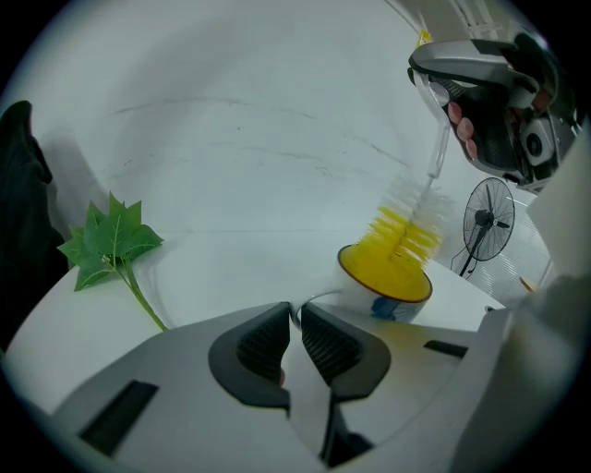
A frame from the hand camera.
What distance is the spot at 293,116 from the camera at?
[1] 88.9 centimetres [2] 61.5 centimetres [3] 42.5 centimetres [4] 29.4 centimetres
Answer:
4
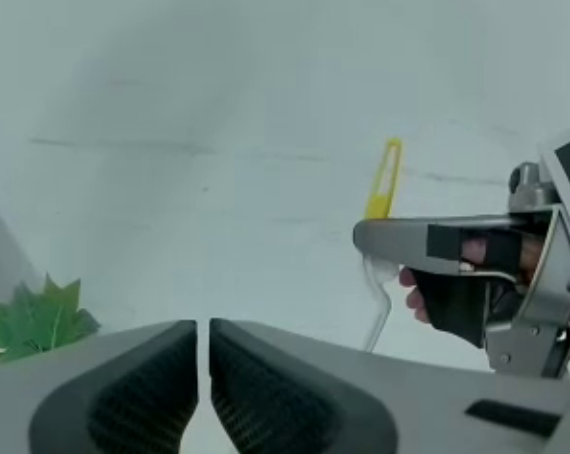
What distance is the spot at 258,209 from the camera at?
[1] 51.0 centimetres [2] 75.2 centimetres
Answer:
1
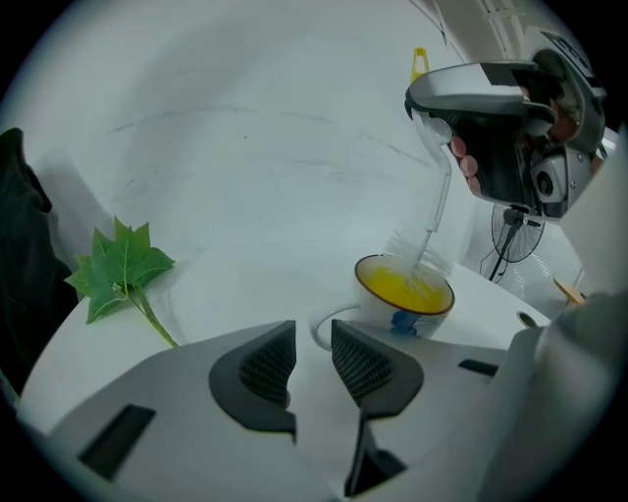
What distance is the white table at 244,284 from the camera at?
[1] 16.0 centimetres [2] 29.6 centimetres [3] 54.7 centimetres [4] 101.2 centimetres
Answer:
2
